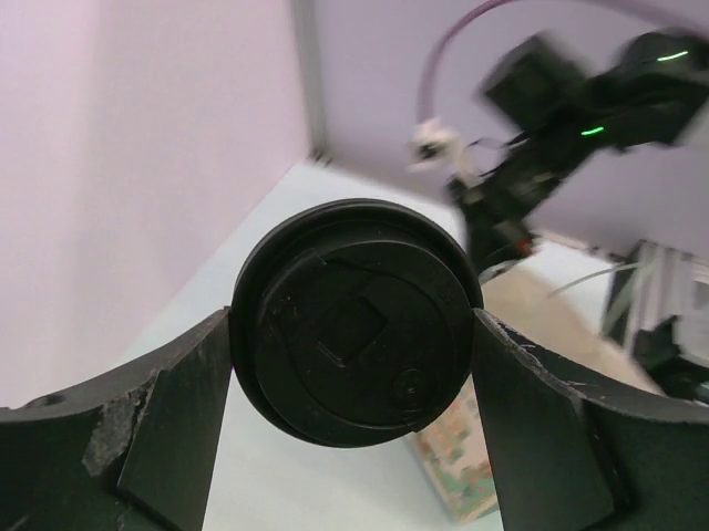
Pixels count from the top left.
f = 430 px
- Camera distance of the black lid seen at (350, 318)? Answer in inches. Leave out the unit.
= 5.1
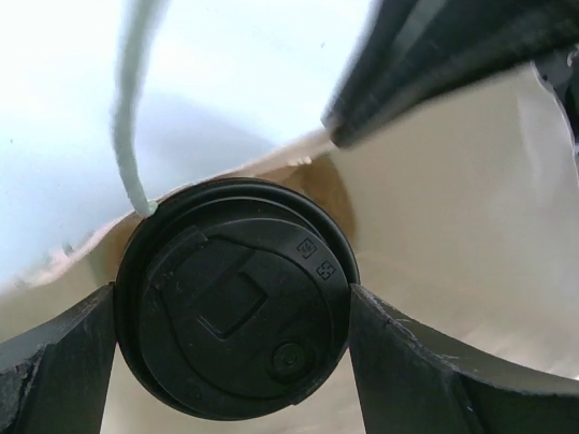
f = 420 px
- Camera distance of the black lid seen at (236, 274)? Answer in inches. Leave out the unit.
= 4.9
